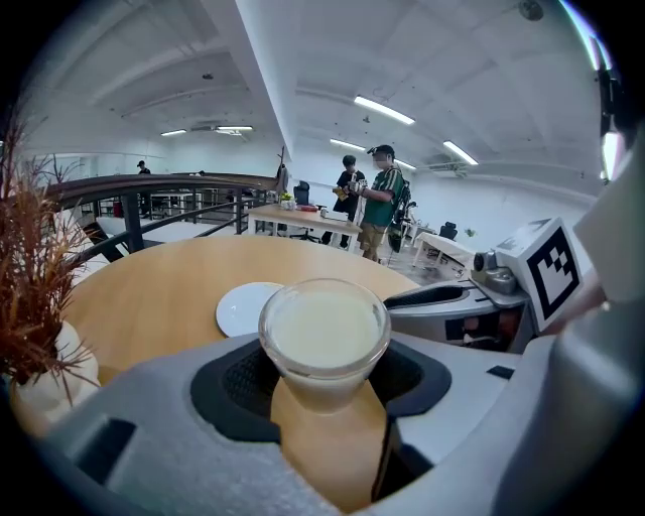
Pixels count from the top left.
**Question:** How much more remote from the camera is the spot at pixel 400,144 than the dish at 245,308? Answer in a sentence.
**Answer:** The camera's distance to the spot at pixel 400,144 is greater than its distance to the dish at 245,308 by 4041 mm.

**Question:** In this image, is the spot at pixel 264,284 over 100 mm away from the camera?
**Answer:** Yes.

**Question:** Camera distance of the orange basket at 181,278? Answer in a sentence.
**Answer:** I don't see an orange basket.

